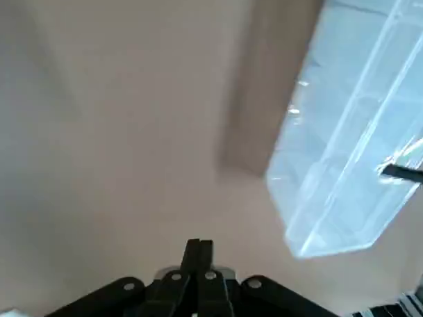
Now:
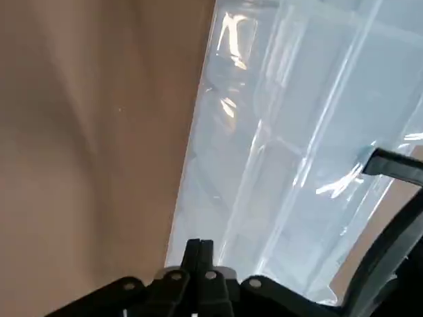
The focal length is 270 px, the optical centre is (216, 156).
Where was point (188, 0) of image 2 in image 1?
out of view
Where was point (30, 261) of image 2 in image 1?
[182, 139]
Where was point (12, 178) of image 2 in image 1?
[187, 69]
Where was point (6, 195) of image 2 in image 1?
[181, 82]
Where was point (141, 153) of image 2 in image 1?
[269, 59]
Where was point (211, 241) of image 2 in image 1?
on the gripper
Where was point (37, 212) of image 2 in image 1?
[195, 99]
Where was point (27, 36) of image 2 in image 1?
out of view
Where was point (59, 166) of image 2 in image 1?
[215, 63]
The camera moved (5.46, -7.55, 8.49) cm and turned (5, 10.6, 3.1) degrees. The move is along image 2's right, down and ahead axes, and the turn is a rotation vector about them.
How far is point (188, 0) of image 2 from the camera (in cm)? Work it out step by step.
In image 1: out of view, so can't triangulate
Estimated depth ≈ 16.5 cm
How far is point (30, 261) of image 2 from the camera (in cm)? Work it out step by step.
In image 1: (182, 139)
Lens distortion: small
With the camera's turn undone = (182, 139) rotated by (-5, -10.6, -3.1) degrees = (129, 166)
Disparity in x = 129 - 30 = 99 px
Pixels from centre = 129 - 216 = -87 px
Depth = (focal length × move right - pixels from centre × move ahead) / disparity = (270 × 5.46 - (-87) × 8.49) / 99 = (1474.2 - (-738.63)) / 99 = 2212.83 / 99 = 22.4 cm
